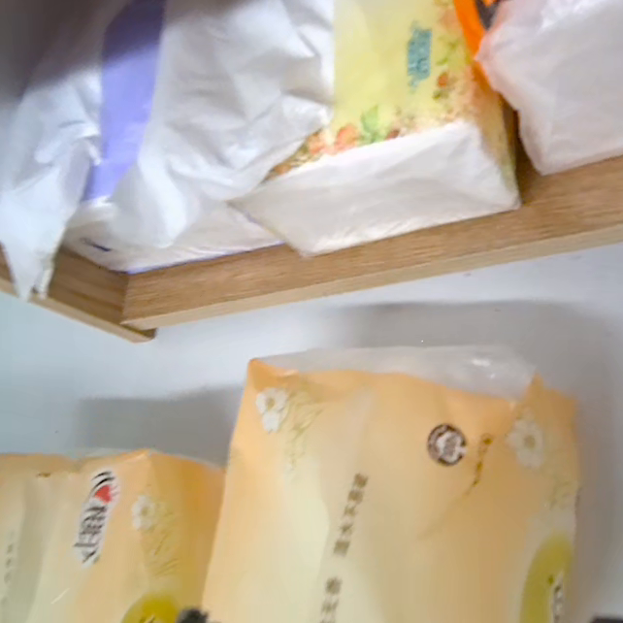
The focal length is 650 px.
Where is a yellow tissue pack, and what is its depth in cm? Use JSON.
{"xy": [400, 485], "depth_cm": 16.6}
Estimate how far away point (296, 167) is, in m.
0.20
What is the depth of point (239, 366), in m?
0.28
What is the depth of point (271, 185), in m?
0.21
